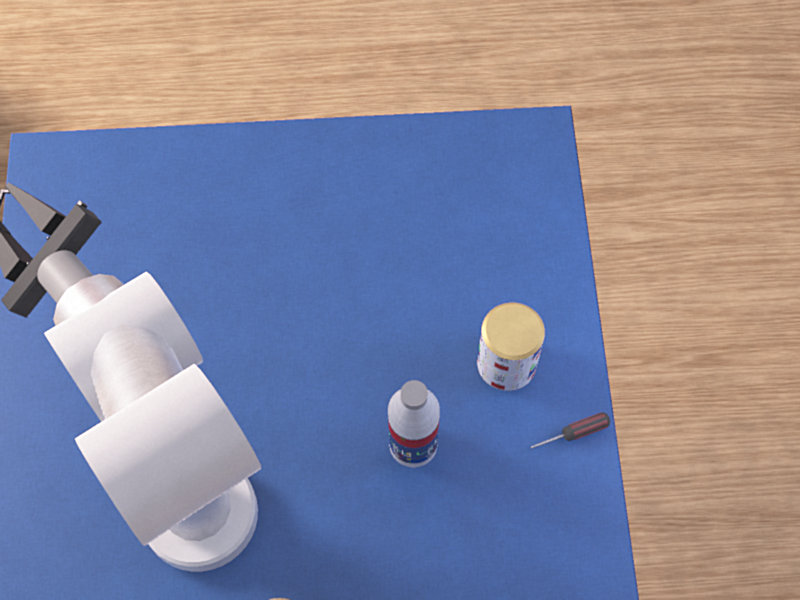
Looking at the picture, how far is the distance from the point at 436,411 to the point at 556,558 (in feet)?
0.78

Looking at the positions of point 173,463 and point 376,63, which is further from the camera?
point 376,63

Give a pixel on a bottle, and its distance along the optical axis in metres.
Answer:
(413, 424), 1.349 metres

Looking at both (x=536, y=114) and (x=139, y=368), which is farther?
(x=536, y=114)

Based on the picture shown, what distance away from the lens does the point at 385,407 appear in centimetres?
150.5

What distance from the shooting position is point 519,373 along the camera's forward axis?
1.46 m

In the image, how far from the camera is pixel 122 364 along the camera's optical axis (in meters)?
1.07

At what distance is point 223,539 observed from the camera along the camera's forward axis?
140.1 cm

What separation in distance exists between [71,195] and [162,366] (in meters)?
0.65

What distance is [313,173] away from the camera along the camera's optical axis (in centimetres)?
164.7

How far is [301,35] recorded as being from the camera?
2.84 metres

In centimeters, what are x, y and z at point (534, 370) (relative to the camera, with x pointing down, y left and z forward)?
(8.7, -16.6, 149.4)

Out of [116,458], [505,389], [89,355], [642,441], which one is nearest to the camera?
[116,458]

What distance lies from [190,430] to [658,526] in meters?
1.58

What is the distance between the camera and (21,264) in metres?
1.26

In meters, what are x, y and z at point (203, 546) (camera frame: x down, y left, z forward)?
(0.284, 0.227, 1.397)

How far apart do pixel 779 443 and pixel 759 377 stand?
0.14 meters

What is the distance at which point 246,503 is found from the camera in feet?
4.65
